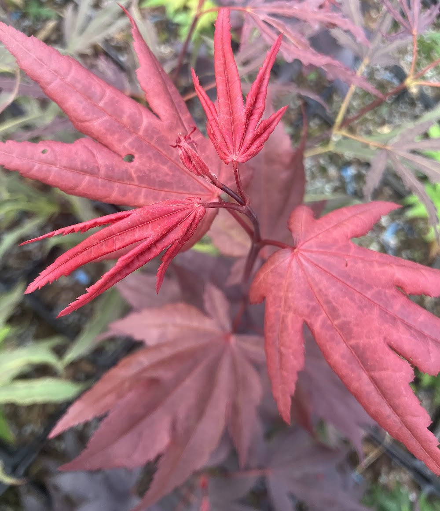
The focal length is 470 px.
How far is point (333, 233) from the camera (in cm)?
13.4
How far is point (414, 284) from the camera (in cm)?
12.6
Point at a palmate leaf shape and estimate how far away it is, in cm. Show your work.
Pixel: (121, 237)
Opposite edges: (26, 289), (205, 209)
Size in pixels = √((205 - 26)² + (289 - 209)²) = 196 px
Physical size ≈ 4.5 cm
Distance = focal length · physical size / size in pixels = 470 · 4.5 / 196 = 10.8 cm
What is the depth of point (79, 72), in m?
0.123
